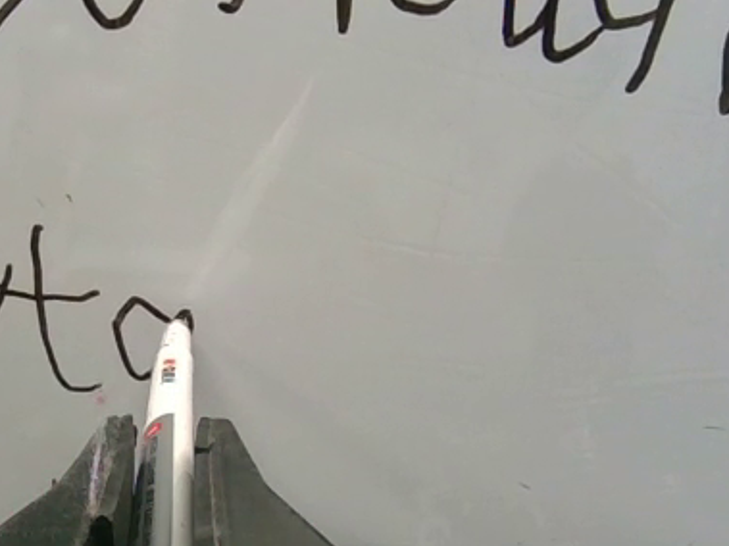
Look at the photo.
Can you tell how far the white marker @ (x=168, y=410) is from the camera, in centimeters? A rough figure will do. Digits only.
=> 16
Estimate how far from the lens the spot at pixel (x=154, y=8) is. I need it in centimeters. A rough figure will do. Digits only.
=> 19
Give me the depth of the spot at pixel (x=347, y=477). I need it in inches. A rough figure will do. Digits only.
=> 10
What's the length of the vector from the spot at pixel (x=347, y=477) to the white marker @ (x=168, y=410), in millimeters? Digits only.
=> 114
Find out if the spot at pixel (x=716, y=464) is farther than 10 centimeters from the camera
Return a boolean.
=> true
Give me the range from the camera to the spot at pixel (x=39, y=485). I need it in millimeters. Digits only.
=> 271
